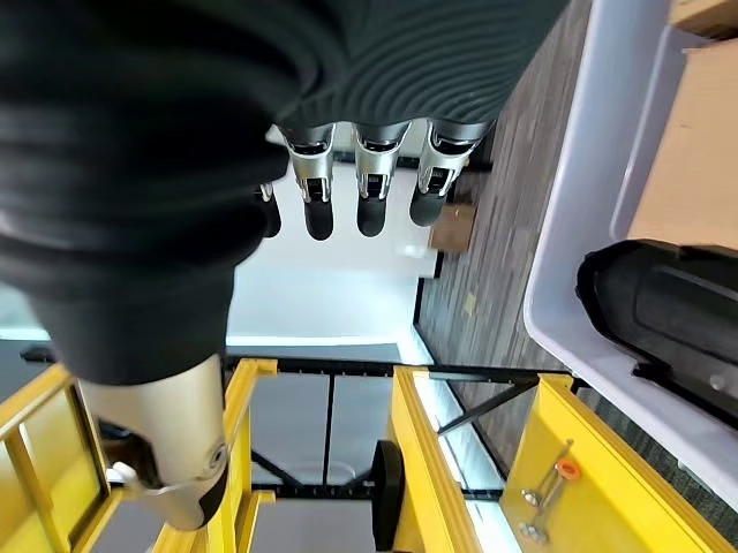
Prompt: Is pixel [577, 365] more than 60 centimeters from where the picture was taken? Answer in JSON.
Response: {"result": false}

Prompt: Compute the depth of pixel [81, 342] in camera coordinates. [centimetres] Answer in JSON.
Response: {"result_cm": 7.1}

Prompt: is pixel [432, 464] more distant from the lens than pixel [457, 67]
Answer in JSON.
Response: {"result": true}

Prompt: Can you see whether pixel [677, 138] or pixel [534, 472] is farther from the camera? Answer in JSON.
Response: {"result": "pixel [534, 472]"}

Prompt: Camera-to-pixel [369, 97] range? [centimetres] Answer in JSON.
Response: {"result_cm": 8.1}

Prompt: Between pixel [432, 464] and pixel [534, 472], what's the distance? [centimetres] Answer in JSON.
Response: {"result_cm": 40.0}

